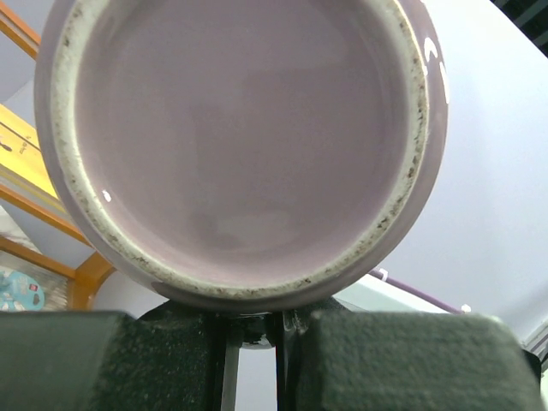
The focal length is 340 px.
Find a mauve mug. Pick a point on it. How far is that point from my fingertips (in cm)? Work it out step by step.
Where the fingertips would meet: pixel (260, 251), depth ≈ 14.9 cm
Mauve mug: pixel (242, 149), depth ≈ 7.9 cm
Ahead = object depth - fingertip depth = 7.9 - 14.9 = -7.0 cm
Right of the fingertips ≈ -0.1 cm
Down from the fingertips ≈ -3.3 cm
Total distance = √(ahead² + right² + down²) = √((-7.0)² + (-0.1)² + (-3.3)²) = 7.7 cm
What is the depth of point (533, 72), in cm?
61.2
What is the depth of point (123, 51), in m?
0.074
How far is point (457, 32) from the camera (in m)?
0.613
